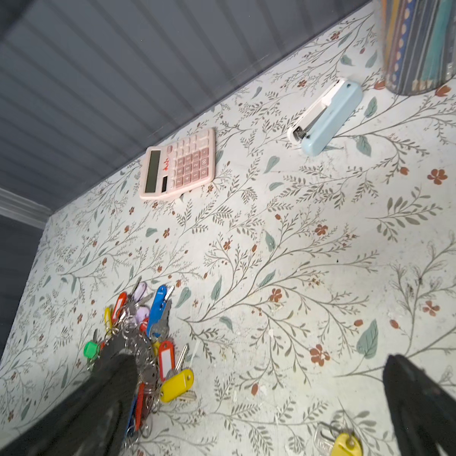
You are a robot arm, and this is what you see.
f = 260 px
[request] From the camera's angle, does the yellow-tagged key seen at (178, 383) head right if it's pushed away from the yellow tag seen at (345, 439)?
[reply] no
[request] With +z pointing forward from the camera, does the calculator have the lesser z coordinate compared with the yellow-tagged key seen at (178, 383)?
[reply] no
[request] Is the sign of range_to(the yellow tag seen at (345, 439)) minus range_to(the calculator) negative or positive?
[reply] negative
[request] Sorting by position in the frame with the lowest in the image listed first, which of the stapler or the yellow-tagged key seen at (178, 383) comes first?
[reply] the yellow-tagged key
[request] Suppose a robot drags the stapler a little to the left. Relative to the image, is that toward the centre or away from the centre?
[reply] toward the centre
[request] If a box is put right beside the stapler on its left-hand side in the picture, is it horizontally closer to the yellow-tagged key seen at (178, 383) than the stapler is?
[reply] yes
